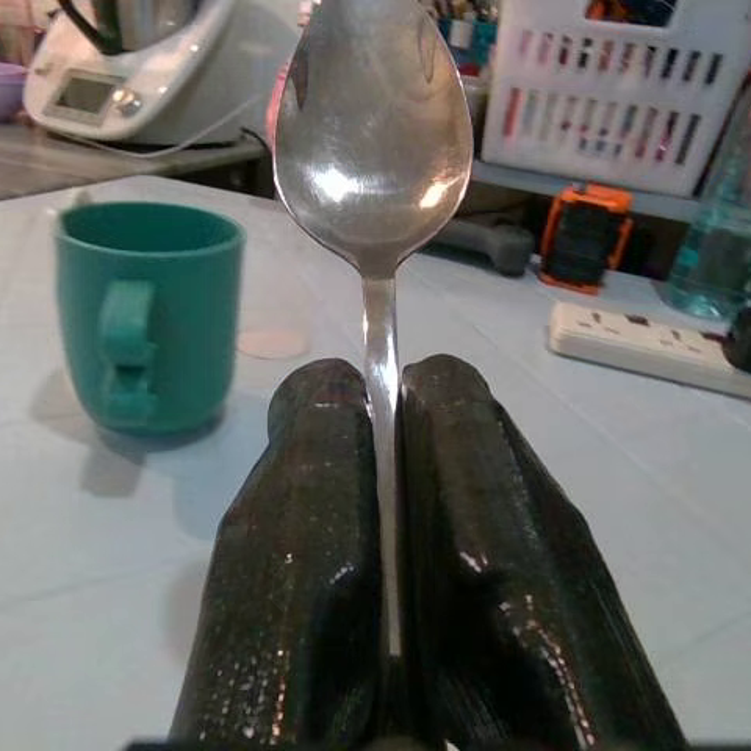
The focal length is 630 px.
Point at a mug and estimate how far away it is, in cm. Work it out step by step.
Pixel: (147, 273)
Endpoints: (60, 317), (237, 317)
Size in pixels = 237 − 60 = 177 px
Actual size ≈ 7.0 cm
Depth = focal length × actual size ÷ size in pixels = 630 × 7.0 ÷ 177 = 24.9 cm
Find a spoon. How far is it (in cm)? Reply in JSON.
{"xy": [373, 136], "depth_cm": 12.0}
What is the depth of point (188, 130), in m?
0.930
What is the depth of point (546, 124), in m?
0.623
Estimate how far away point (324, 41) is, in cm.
12.1
